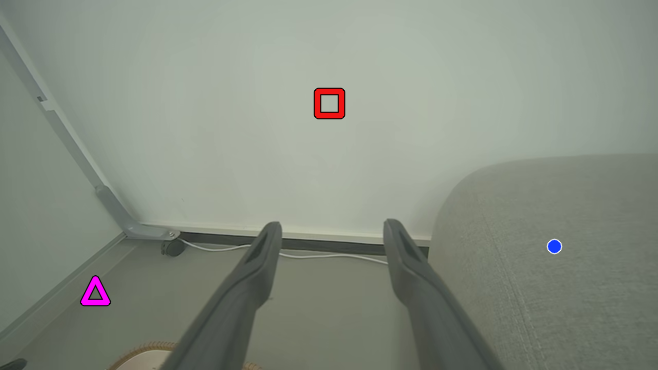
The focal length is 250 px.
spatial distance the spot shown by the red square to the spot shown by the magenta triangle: 89 centimetres.
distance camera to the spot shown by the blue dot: 20 centimetres.
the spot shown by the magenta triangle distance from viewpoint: 75 centimetres.
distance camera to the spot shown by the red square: 51 centimetres.
